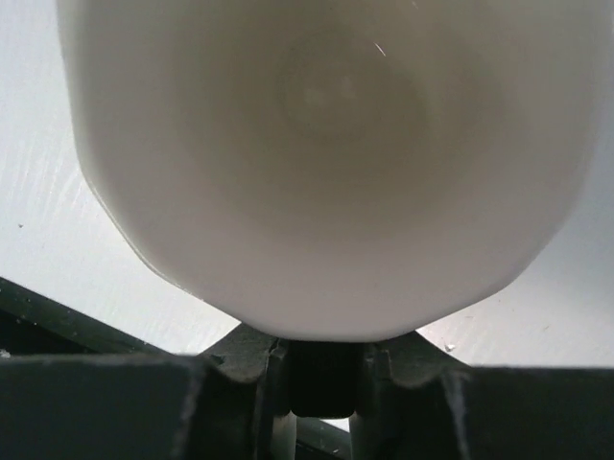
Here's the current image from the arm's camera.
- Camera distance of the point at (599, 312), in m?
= 0.185
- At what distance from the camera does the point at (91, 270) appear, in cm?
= 20.6
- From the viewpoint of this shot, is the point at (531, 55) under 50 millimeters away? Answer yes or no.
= no
